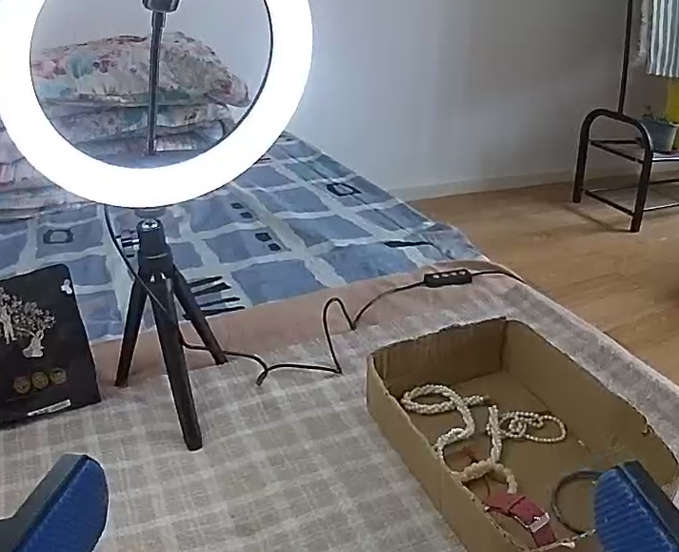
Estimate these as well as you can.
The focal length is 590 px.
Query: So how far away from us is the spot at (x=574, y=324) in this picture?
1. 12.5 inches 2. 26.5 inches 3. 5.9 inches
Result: 2.
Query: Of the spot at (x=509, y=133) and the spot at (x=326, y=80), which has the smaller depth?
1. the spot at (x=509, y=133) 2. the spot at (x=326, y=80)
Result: 2.
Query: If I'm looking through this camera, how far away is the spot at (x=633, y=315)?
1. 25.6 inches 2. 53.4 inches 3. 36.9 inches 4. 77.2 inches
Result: 2.
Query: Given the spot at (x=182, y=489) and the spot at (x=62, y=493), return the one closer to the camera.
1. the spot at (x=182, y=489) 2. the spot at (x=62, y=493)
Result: 2.
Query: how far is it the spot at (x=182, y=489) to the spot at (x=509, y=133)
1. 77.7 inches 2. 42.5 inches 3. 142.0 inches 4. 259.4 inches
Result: 1.
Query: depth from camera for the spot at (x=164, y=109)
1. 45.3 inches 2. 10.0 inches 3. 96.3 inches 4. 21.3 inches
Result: 1.
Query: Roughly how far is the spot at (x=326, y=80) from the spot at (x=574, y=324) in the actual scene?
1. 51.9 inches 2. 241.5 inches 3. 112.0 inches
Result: 1.
